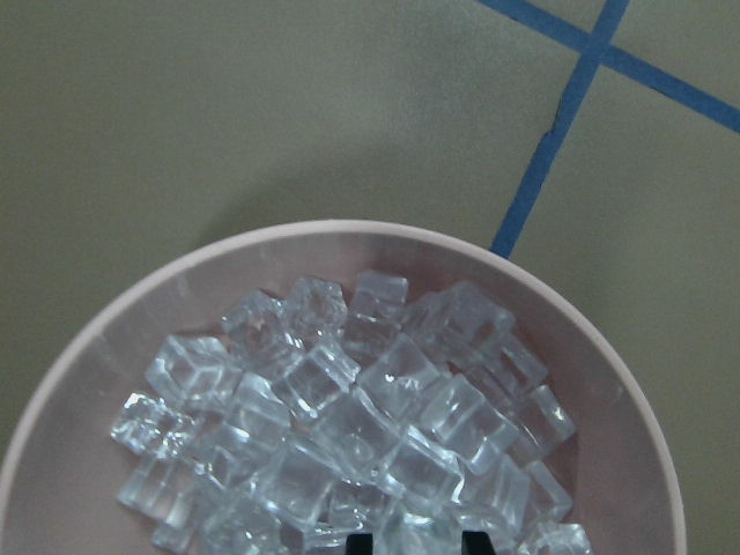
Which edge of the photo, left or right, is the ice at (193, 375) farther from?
right
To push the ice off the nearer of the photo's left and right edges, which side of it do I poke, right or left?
right
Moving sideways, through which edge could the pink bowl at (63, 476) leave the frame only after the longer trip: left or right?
right
